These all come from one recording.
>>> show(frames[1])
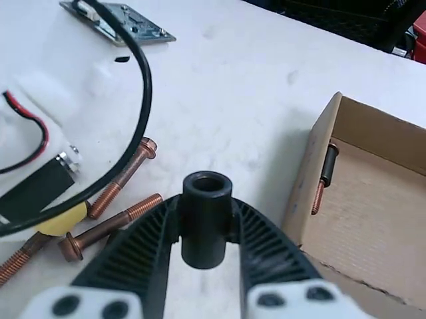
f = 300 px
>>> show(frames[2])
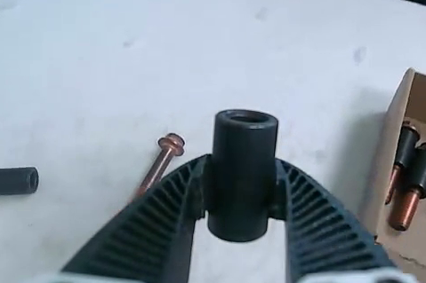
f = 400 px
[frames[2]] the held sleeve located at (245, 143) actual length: 42 mm
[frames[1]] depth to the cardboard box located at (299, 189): 240 mm
